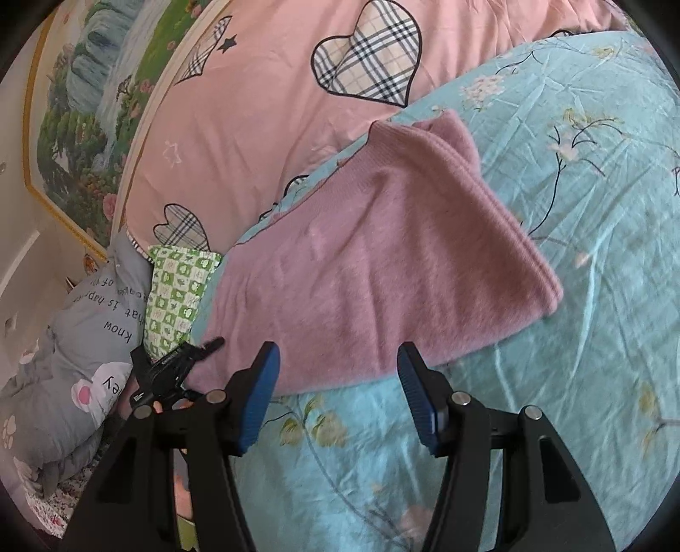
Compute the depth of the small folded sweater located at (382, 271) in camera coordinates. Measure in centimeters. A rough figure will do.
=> The small folded sweater located at (382, 271) has a depth from the camera of 23 cm.
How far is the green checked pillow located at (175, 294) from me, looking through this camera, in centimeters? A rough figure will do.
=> The green checked pillow located at (175, 294) lies at roughly 60 cm from the camera.
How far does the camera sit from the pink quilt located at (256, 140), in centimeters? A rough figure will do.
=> The distance between the lens and the pink quilt located at (256, 140) is 40 cm.
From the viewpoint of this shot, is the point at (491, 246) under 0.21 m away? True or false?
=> true
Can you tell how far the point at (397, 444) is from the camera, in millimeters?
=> The z-distance from the camera to the point at (397, 444) is 156 mm.
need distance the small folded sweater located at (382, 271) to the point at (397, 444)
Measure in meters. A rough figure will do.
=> A string stretched from the small folded sweater located at (382, 271) to the point at (397, 444) would measure 0.15 m.
